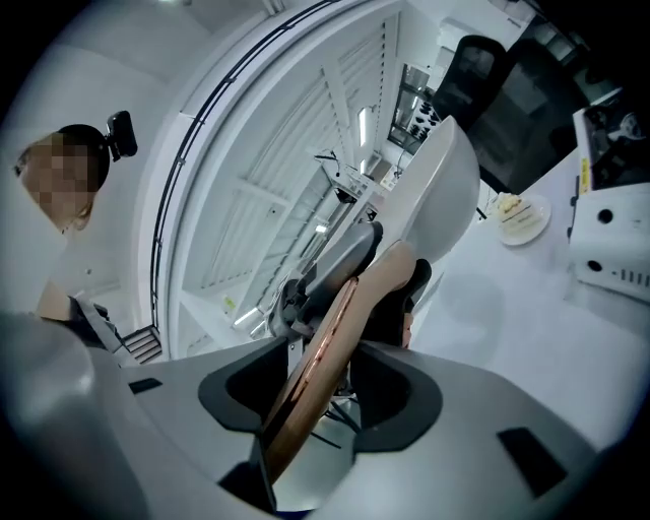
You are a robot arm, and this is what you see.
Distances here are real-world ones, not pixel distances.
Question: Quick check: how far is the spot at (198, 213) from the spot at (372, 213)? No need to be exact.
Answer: 6ft

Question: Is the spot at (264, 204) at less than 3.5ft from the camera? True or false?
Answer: false

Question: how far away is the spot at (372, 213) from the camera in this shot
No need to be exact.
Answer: 5ft

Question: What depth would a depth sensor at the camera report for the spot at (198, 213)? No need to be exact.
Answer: 4ft

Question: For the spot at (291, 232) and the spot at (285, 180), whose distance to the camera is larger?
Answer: the spot at (285, 180)

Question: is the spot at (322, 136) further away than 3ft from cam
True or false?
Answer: true

